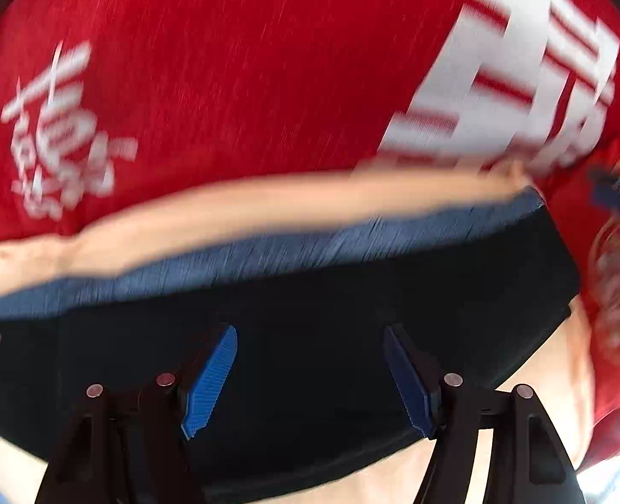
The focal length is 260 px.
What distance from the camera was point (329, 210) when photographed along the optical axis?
196mm

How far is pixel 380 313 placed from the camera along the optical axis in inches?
6.79

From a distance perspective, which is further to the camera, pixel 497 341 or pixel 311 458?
pixel 497 341

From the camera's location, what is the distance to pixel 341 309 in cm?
17.2

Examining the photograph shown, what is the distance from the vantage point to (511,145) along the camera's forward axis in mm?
196

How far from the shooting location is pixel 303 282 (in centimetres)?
17.9

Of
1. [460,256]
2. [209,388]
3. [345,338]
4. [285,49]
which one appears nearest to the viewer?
[209,388]

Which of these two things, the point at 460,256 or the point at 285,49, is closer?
the point at 285,49

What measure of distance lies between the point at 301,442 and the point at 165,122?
21.6 cm

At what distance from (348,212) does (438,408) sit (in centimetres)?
15.5

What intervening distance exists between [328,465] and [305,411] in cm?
4.1

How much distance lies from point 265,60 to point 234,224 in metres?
0.12

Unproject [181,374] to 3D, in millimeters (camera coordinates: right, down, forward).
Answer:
(-43, 41, 74)

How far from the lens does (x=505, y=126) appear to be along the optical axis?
17.3 cm

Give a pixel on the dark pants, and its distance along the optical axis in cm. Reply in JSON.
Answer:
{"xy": [307, 308], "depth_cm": 17.2}

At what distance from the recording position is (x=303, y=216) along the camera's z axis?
0.19m

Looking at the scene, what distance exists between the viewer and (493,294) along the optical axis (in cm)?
18.4

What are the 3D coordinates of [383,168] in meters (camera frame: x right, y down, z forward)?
(0.063, -0.072, 0.212)
